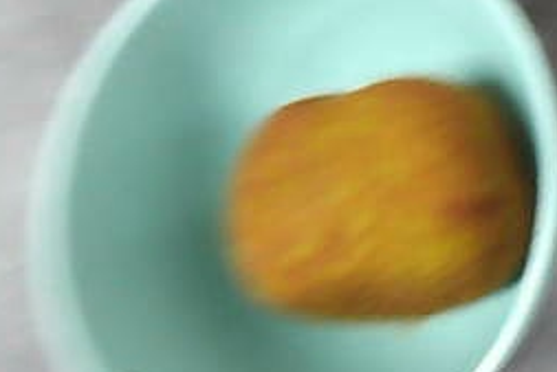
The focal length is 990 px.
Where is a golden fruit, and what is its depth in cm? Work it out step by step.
Location: (384, 199)
Edge pixels: (379, 82), (379, 320)
Span in pixels = 320 − 82 = 238 px
True span ≈ 5.2 cm
Depth = focal length × true span ÷ span in pixels = 990 × 5.2 ÷ 238 = 21.6 cm
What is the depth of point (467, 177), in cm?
20.6
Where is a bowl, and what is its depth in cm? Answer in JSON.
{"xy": [142, 219], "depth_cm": 23.6}
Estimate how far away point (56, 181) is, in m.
0.218
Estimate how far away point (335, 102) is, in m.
0.222
